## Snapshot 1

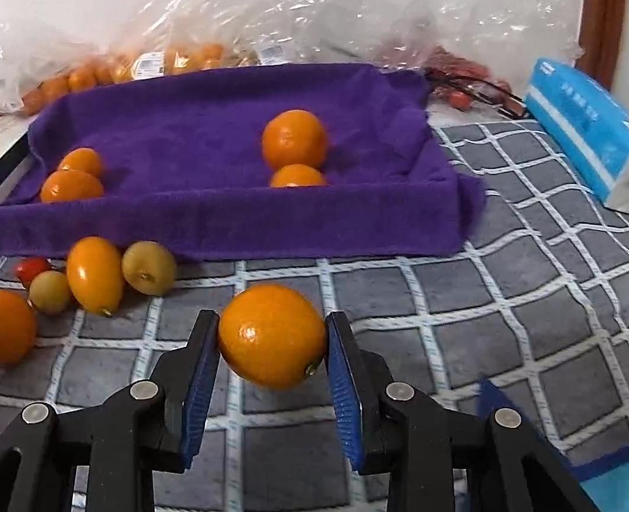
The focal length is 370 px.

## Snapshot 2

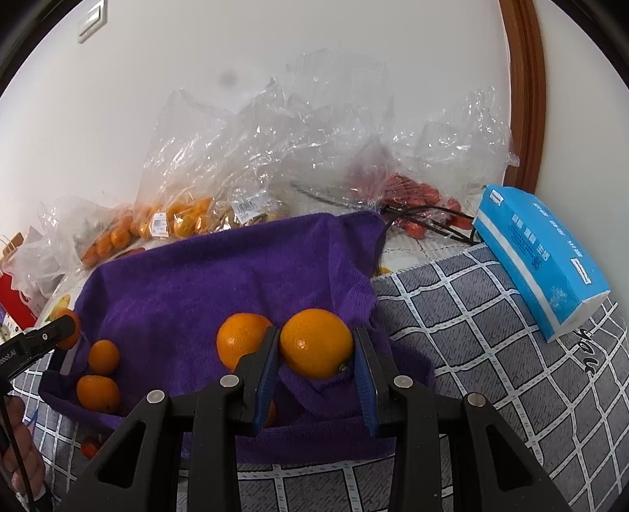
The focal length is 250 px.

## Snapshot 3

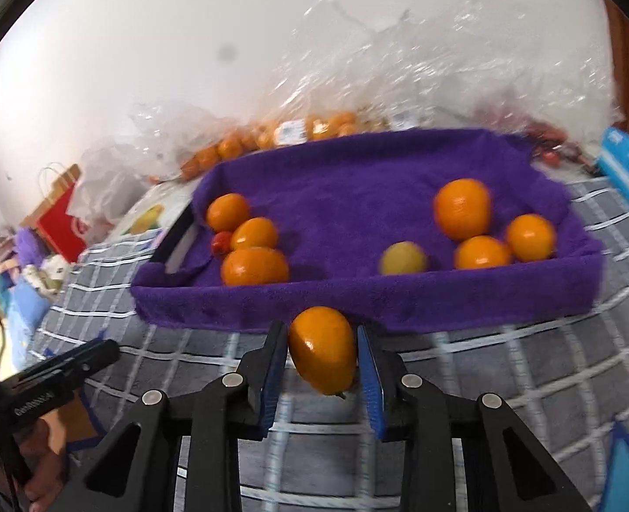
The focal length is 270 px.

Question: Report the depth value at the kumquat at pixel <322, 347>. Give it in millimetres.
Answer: 102 mm.

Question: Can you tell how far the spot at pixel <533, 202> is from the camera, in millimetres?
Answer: 154 mm.

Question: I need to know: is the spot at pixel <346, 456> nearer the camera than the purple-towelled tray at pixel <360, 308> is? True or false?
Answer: True.

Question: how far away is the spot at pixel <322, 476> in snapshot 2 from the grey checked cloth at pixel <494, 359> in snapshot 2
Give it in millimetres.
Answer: 138 mm.

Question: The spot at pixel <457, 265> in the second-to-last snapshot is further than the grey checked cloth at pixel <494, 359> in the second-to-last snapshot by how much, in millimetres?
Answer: 73 mm.

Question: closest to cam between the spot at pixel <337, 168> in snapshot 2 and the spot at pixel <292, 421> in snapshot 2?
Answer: The spot at pixel <292, 421> in snapshot 2.

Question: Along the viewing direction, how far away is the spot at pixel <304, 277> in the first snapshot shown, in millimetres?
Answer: 180 mm.

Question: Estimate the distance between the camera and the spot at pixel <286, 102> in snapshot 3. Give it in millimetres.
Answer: 358 mm.

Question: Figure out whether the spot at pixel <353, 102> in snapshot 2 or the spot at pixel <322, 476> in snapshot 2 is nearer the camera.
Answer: The spot at pixel <322, 476> in snapshot 2.

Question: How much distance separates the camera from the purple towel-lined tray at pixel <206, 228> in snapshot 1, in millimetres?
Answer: 175 mm.

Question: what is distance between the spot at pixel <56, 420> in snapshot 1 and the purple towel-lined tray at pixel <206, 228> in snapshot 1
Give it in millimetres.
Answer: 127 mm.

